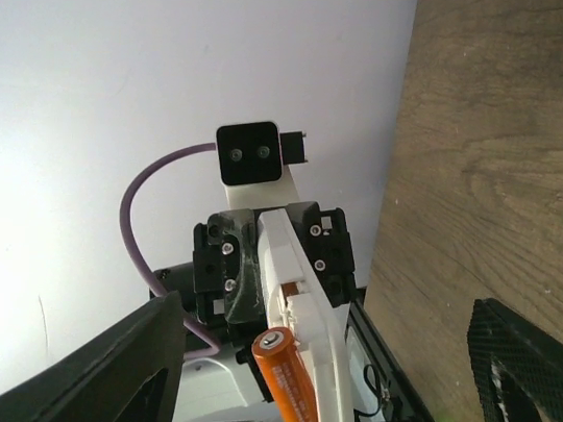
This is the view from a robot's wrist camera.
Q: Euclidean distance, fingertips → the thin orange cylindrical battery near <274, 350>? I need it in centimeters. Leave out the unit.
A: 2.2
